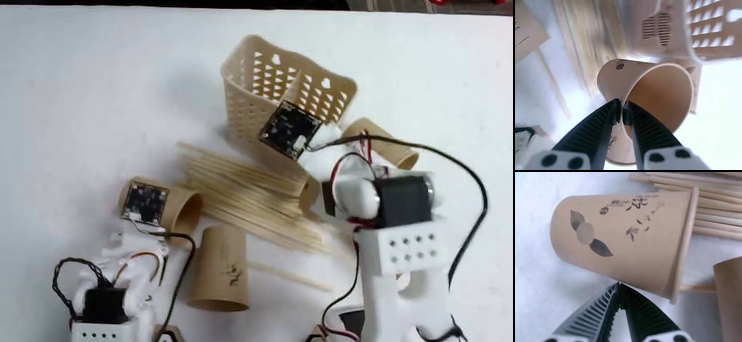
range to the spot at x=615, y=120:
12 centimetres
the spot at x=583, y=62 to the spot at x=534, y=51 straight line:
7 centimetres
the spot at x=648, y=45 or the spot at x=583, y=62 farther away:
the spot at x=583, y=62
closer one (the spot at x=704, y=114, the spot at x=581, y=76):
the spot at x=581, y=76
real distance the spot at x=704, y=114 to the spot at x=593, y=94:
24 centimetres
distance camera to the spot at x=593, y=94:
26 centimetres
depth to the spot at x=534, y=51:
23 centimetres
